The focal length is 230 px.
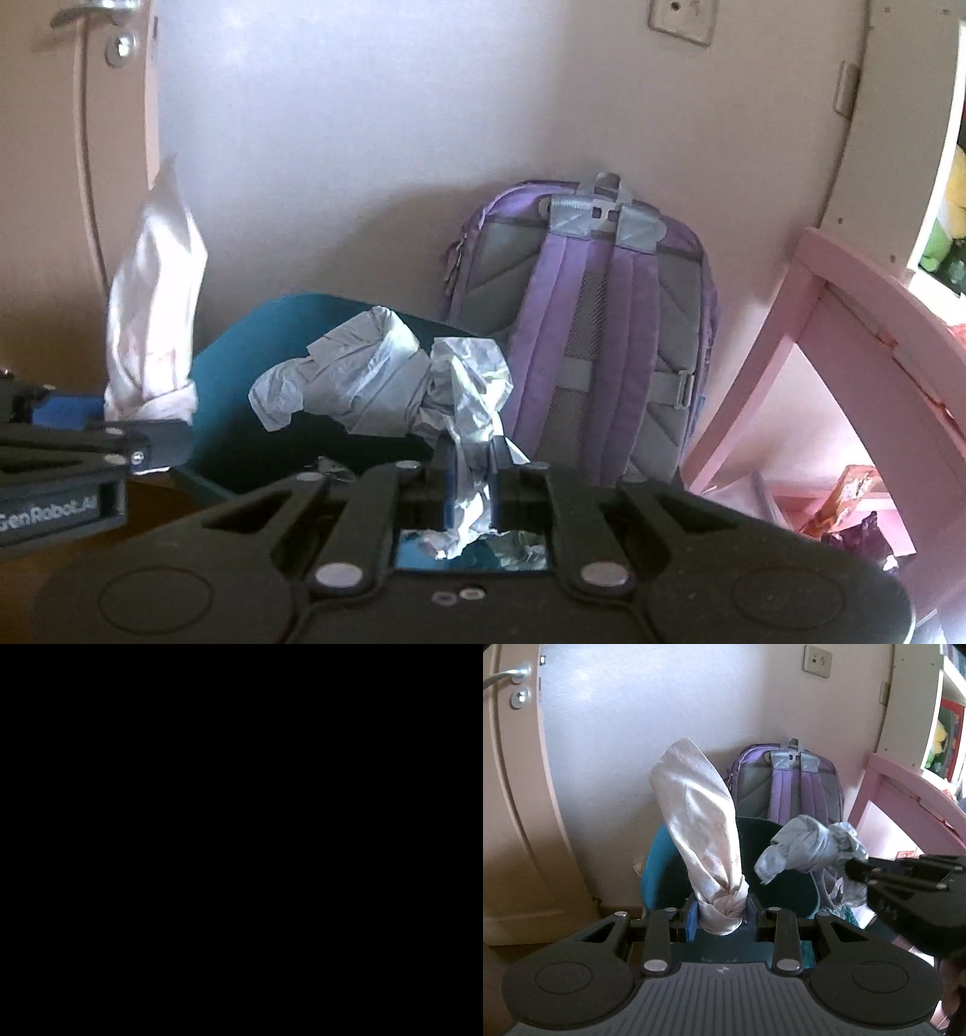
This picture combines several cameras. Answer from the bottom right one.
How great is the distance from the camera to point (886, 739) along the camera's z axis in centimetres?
52.2

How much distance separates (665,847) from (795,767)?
37.2 cm

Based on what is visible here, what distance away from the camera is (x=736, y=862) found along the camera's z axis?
14.0cm

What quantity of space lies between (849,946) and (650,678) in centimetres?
58.2

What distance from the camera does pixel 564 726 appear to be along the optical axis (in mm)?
414

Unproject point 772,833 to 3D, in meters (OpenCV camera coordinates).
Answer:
(0.087, -0.019, 0.394)

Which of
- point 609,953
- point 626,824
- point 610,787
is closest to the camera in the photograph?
point 609,953

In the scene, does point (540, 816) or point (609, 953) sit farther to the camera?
point (540, 816)

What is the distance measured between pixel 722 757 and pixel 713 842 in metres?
0.479

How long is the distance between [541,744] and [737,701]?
478 millimetres

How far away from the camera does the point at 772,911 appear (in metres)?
0.098

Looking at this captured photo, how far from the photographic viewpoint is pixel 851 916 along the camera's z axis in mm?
575

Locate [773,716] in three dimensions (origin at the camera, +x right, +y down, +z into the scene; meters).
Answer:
(0.130, -0.329, 0.510)

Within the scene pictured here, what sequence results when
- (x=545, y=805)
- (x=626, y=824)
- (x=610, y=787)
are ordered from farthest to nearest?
(x=626, y=824), (x=610, y=787), (x=545, y=805)

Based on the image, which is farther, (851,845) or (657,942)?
(851,845)

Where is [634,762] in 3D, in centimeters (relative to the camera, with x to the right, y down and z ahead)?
(-22.9, -21.0, 52.7)

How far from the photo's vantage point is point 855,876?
16.6 centimetres

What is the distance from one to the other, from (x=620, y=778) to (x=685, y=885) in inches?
13.27

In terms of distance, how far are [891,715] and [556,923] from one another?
1.403m

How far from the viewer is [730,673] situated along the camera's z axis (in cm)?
42.7

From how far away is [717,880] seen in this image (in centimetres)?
14.1

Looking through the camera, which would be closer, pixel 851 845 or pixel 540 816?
pixel 851 845

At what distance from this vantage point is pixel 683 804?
0.137 meters
